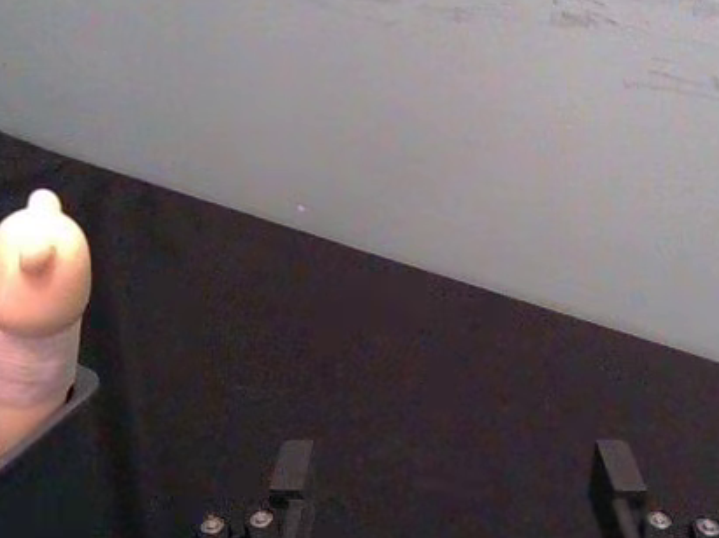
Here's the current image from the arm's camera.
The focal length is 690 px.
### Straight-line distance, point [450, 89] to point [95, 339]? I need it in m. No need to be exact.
0.22 m

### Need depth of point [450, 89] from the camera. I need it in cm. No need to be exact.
37 cm

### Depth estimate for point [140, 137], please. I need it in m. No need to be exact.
0.48 m

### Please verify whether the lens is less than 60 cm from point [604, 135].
Yes

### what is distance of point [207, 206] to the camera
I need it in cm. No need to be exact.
45 cm

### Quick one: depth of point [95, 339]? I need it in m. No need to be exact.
0.35 m

